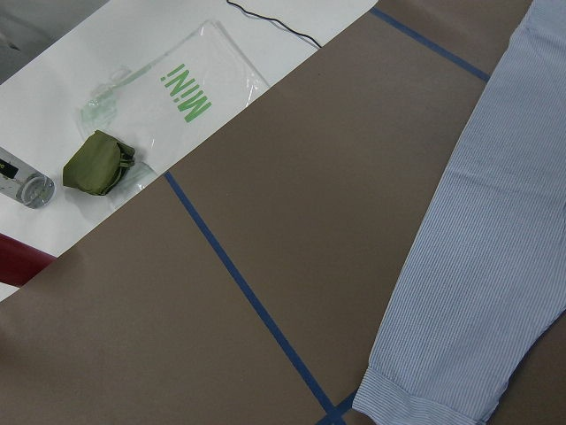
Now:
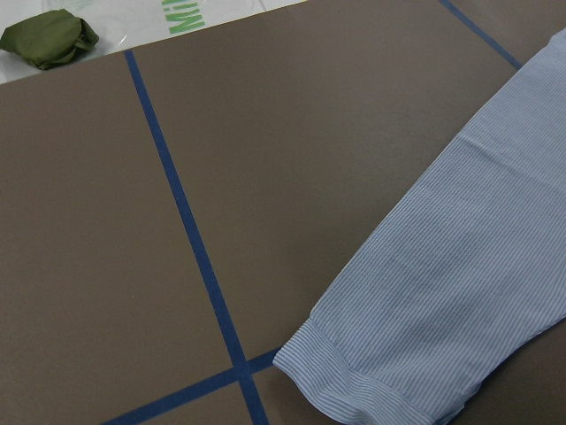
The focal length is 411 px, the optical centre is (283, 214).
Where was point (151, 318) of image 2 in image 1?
[259, 392]
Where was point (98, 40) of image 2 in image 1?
[134, 151]
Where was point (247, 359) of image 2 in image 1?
[334, 405]
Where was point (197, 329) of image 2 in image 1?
[293, 392]
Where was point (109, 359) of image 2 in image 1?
out of view
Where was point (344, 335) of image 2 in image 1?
[397, 370]
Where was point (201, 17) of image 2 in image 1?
[206, 98]
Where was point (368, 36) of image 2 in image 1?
[349, 93]
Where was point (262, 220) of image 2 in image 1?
[312, 292]
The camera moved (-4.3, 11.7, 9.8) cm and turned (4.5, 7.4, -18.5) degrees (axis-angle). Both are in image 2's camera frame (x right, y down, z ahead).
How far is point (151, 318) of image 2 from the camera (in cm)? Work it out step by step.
Same point in image 1: (259, 392)
Lens distortion: small
Corrected for the turn = (259, 392) rotated by (-4.5, -7.4, 18.5) degrees = (139, 409)
Parallax in y = 409 - 318 = 91 px
Pixels from centre = 409 - 214 = 195 px
Depth = (focal length * move down - pixels from centre * move ahead) / parallax = (411 * 11.7 - 195 * 9.8) / 91 = (4808.7 - 1911) / 91 = 2897.7 / 91 = 31.8 cm
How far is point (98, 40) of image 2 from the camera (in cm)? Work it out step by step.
Same point in image 1: (134, 151)
Lens distortion: small
Corrected for the turn = (134, 151) rotated by (-4.5, -7.4, 18.5) degrees = (98, 126)
Parallax in y = 126 - 40 = 86 px
Pixels from centre = 126 - 214 = -88 px
Depth = (focal length * move down - pixels from centre * move ahead) / parallax = (411 * 11.7 - (-88) * 9.8) / 86 = (4808.7 - (-862.4)) / 86 = 5671.1 / 86 = 65.9 cm
